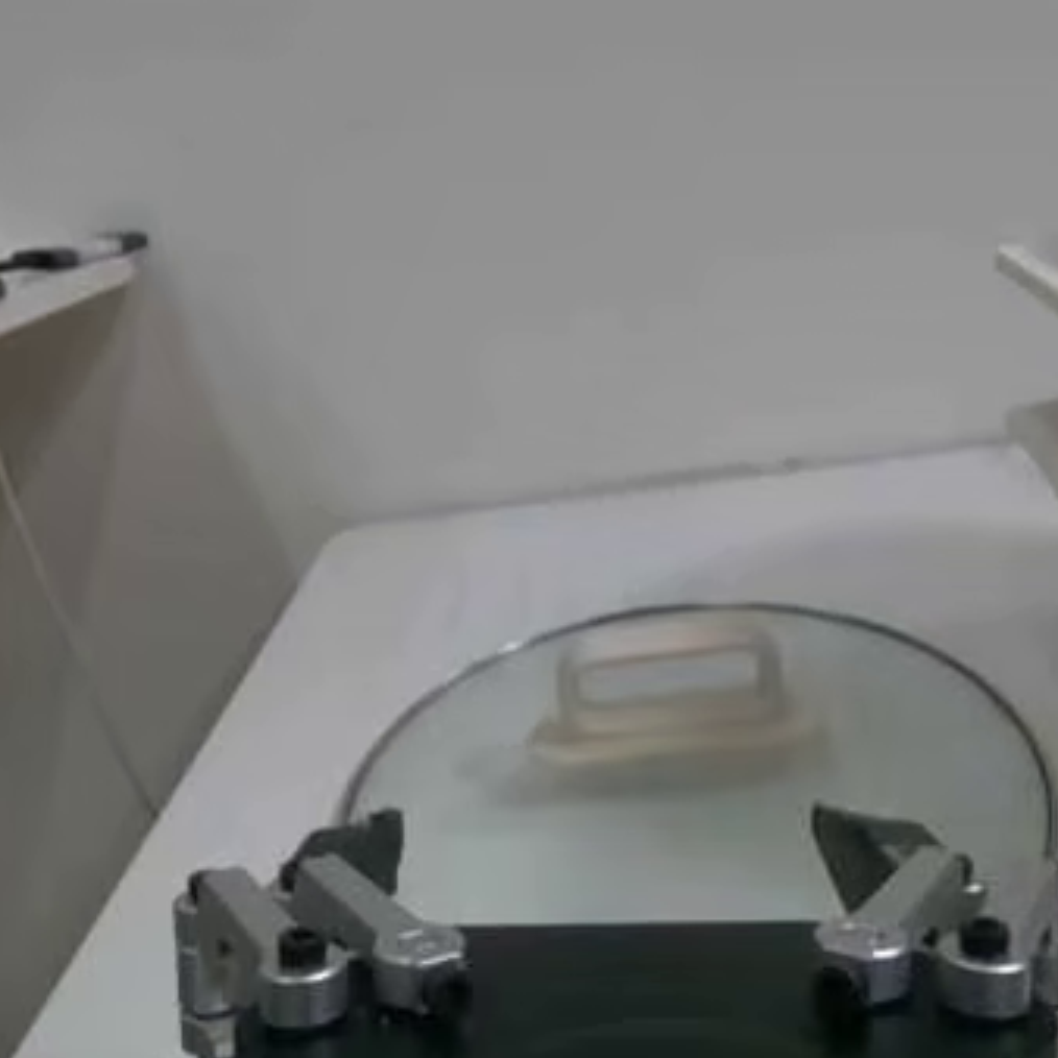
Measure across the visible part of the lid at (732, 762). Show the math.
Real size ≈ 28.5 cm
Edge pixels: (360, 769), (1036, 757)
Size in the image = √((1036 - 360)² + (769 - 757)²) = 676 px
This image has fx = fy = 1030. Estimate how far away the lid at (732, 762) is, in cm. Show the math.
Distance = focal length × real size / size in the image = 1030 × 28.5 / 676 = 43.4 cm
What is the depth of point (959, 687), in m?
0.45
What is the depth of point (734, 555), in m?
0.61
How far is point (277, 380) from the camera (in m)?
0.73
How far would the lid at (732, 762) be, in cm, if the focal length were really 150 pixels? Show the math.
Distance = focal length × real size / size in the image = 150 × 28.5 / 676 = 6.3 cm
